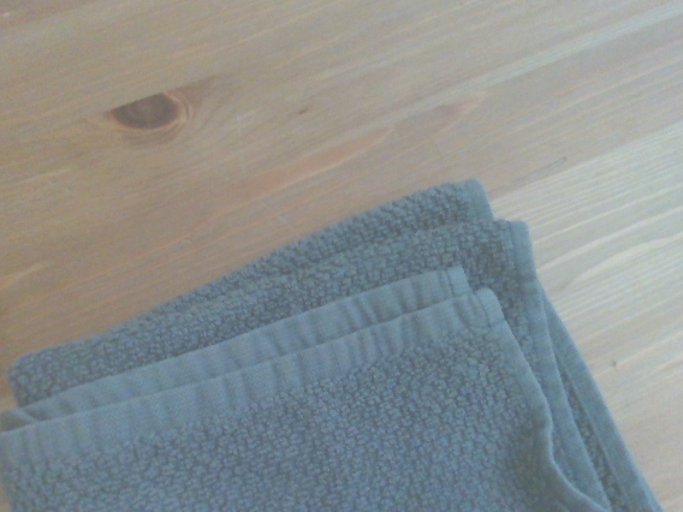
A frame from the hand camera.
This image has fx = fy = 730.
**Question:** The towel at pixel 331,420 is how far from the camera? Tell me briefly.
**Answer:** Somewhere near 26.4 cm.

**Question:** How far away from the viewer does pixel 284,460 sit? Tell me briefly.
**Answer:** 26.0 cm, roughly.

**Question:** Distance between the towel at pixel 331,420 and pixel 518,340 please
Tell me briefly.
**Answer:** About 8.0 cm, straight-line.

